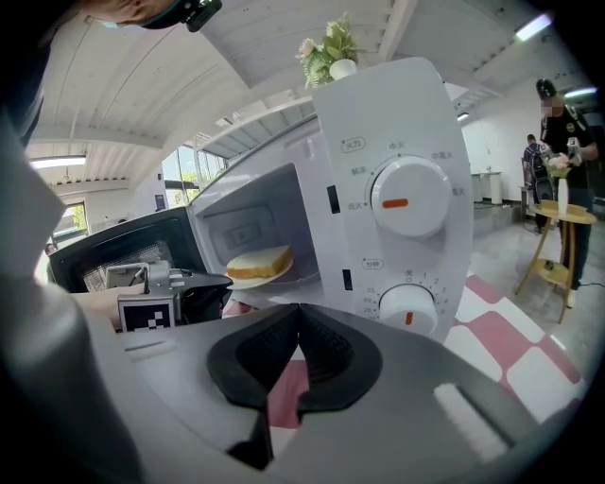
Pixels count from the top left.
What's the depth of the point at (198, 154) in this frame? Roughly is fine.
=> approximately 48 inches
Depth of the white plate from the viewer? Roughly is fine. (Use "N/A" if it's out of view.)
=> approximately 10 inches
